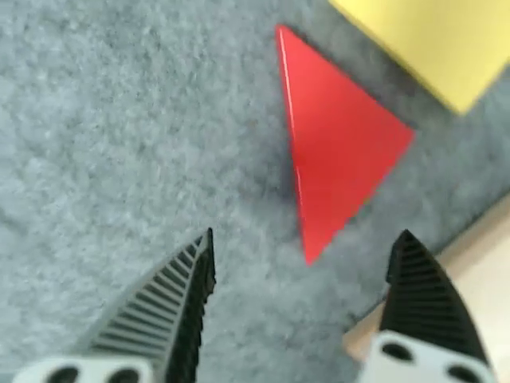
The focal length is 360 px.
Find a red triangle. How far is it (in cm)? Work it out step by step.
Pixel: (349, 141)
Edges: (291, 145), (410, 129)
Size in the image = sqrt((410 - 291)^2 + (145 - 129)^2) = 120 px
True size ≈ 4.8 cm
Depth = focal length * true size / size in the image = 360 * 4.8 / 120 = 14.4 cm
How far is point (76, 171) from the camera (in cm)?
15.3
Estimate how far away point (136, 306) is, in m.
0.089
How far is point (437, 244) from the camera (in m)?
0.174
